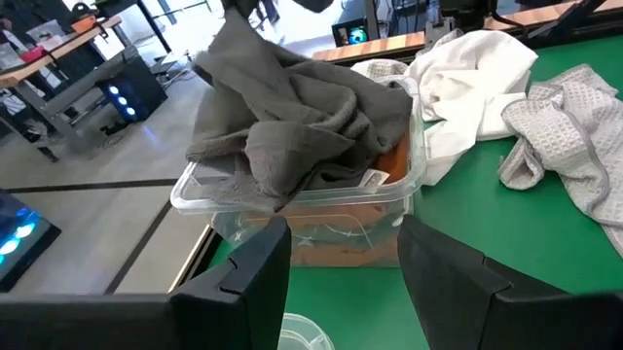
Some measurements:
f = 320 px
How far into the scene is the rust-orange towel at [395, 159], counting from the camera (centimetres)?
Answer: ~29.7 centimeters.
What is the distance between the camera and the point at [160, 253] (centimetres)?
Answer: ~172.3 centimeters.
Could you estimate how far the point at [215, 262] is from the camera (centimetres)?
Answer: ~44.5 centimeters.
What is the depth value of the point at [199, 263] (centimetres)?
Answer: ~43.5 centimeters.
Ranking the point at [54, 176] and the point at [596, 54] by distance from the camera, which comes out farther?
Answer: The point at [54, 176].
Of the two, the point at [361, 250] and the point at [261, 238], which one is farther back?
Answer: The point at [361, 250].
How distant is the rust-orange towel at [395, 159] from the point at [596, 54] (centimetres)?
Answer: ~49.1 centimeters.
